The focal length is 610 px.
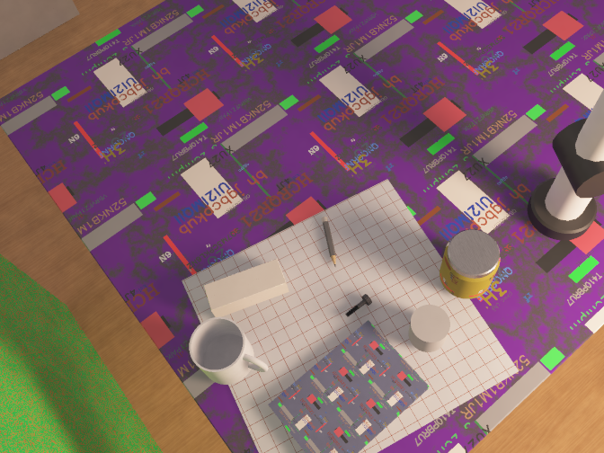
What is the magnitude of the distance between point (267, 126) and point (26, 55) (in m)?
1.77

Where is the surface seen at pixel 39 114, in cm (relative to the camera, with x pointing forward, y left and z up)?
(130.2, 54.5, 23.3)

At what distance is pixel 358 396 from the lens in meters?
0.96

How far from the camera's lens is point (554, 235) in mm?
1051

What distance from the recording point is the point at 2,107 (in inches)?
51.97

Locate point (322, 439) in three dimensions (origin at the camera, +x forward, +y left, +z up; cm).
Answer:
(93.6, -3.1, -32.6)

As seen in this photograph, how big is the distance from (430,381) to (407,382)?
41 millimetres

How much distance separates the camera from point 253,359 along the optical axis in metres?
0.94

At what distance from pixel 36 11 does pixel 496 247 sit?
7.395 ft

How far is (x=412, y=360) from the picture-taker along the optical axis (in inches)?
39.06

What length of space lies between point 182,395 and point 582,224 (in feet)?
4.21

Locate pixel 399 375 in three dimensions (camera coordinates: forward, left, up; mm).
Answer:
(969, -155, -236)

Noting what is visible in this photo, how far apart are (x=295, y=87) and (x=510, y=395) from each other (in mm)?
723

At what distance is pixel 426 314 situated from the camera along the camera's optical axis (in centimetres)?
96.6

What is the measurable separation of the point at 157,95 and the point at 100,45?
0.684 ft

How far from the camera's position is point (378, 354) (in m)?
0.99

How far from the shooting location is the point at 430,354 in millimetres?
994

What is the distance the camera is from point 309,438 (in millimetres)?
940
